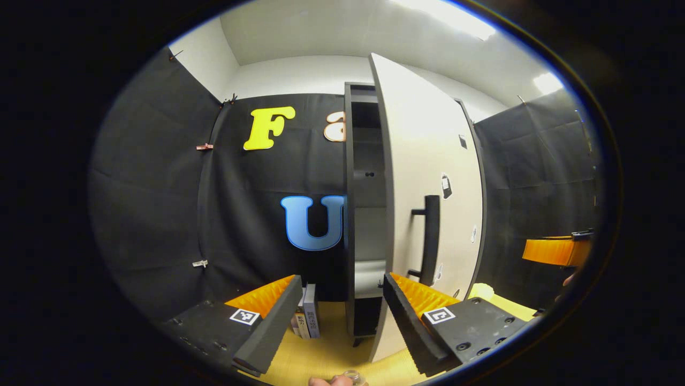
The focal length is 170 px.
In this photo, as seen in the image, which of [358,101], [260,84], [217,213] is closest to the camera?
[358,101]

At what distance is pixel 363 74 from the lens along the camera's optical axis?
981 millimetres

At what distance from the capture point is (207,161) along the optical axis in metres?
0.75

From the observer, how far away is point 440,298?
8.5 centimetres

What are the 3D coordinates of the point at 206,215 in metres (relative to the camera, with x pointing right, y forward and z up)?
(-0.748, 0.722, -0.131)

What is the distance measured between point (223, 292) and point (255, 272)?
32.7 cm

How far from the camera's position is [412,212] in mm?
222

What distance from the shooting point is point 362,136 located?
68.8 cm

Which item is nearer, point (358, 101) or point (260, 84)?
point (358, 101)

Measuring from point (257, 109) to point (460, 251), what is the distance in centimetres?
121.1

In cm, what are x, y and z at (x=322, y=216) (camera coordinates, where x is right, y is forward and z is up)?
(-9.4, 81.8, -12.1)

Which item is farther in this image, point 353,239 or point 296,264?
point 296,264

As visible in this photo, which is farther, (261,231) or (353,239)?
(261,231)

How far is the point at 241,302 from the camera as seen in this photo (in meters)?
0.08

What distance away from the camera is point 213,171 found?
0.77m

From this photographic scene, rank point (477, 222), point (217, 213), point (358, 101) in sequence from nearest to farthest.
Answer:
point (477, 222)
point (358, 101)
point (217, 213)

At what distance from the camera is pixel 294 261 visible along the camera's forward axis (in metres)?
0.79

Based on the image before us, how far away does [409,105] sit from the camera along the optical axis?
24.9 centimetres

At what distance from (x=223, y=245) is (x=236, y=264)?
141 mm

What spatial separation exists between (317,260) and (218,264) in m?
0.60

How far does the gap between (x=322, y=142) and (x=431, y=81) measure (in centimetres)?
117.0

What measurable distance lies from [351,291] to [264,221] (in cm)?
62.8

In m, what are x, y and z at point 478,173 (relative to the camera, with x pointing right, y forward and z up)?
(0.368, 0.351, 0.066)
